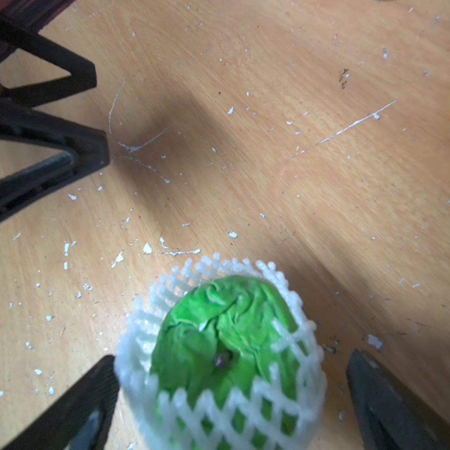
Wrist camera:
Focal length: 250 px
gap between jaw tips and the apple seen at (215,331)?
1.4 centimeters.
